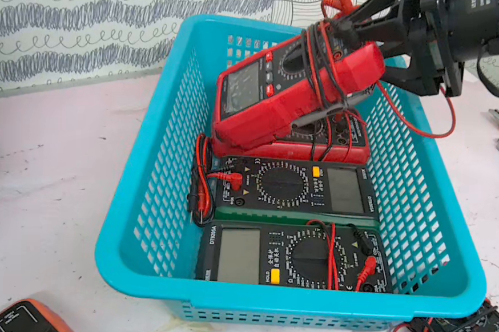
1. Which horizontal direction does the red multimeter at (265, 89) take toward the turquoise basket at (148, 246) in this image, right or left?
Left
2. Considering only the vertical axis of the image, is the turquoise basket at (148, 246) down or up from the red multimeter?
Down
